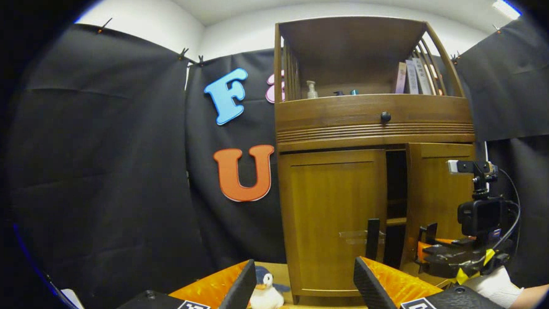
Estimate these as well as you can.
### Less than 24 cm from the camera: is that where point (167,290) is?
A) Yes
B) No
B) No

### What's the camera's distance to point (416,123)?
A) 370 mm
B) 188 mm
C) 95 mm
A) 370 mm

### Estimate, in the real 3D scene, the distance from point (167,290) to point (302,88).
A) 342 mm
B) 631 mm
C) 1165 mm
C) 1165 mm

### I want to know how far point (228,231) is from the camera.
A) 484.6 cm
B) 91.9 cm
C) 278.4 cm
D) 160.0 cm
B) 91.9 cm

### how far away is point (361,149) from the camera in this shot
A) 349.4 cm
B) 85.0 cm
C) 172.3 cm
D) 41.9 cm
D) 41.9 cm

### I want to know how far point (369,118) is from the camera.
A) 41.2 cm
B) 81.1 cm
A) 41.2 cm

